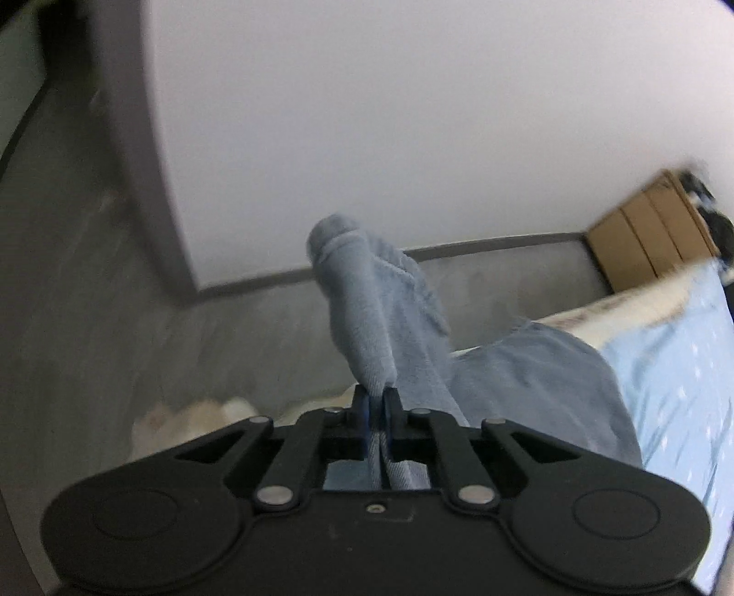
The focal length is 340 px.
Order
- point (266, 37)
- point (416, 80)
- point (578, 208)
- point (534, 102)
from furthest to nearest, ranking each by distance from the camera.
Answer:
point (578, 208) → point (534, 102) → point (416, 80) → point (266, 37)

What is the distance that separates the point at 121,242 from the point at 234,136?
0.579 meters

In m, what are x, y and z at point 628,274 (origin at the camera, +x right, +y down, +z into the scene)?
(1.098, -0.171, 1.191)

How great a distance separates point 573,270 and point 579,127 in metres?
0.780

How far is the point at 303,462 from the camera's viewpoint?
0.239 feet

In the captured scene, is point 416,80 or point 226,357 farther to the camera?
point 226,357

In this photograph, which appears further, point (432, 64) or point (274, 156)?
point (274, 156)

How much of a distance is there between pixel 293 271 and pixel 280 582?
849mm

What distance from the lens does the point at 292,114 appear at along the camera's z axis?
1.383 ft

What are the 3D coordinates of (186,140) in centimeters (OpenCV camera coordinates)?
(-26.9, -24.4, 38.3)

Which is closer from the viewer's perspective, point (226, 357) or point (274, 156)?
point (274, 156)

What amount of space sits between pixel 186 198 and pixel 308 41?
0.319 m

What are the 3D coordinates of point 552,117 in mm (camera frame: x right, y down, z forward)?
(371, -416, 566)

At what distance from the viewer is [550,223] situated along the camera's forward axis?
111.4 centimetres

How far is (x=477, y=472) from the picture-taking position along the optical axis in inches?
2.64

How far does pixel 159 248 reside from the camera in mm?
557

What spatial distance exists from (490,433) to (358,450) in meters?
0.040

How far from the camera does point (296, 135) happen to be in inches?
18.20

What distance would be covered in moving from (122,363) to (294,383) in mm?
421

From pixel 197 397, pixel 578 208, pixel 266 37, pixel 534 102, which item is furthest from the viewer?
pixel 578 208

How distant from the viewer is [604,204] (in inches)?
42.97

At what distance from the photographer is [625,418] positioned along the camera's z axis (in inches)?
12.11

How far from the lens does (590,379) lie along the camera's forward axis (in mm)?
331
